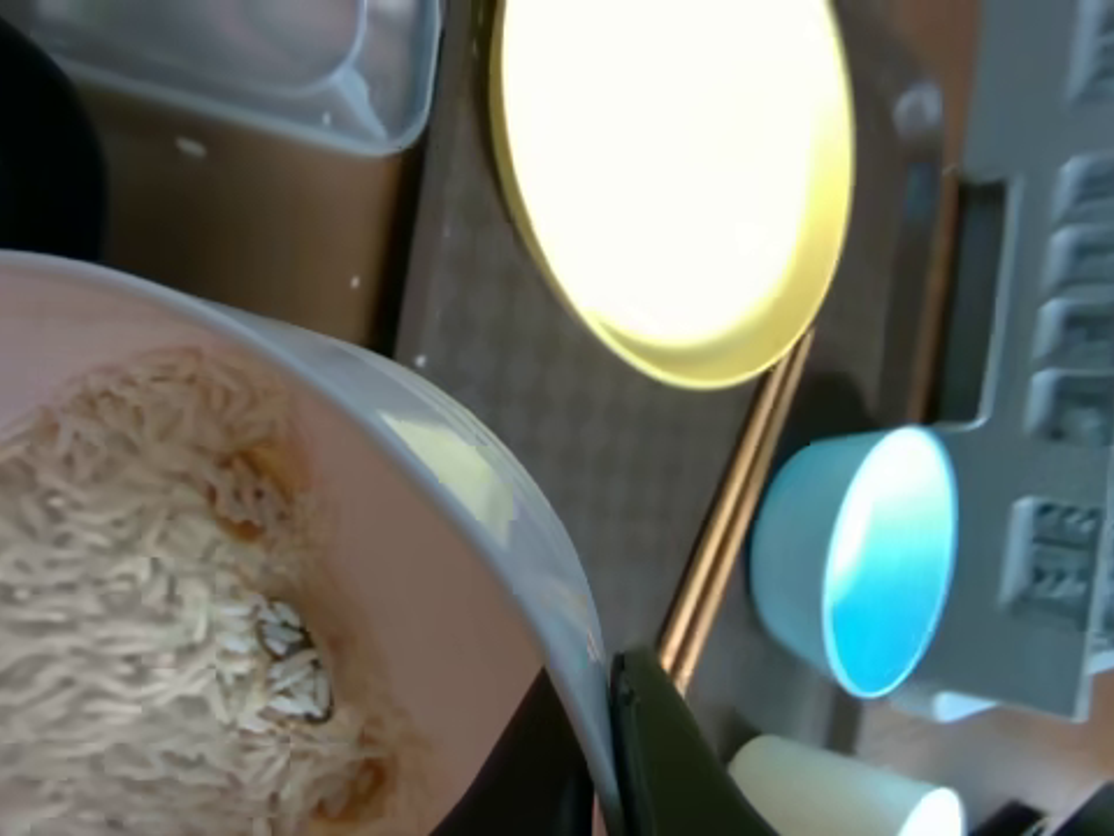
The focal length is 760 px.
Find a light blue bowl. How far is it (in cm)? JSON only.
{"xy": [862, 535], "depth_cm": 38.6}
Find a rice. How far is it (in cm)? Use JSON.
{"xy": [93, 683], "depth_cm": 12.2}
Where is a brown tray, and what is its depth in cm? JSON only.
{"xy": [620, 440], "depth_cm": 27.9}
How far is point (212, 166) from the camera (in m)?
0.18
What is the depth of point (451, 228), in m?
0.22
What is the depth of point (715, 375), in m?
0.29
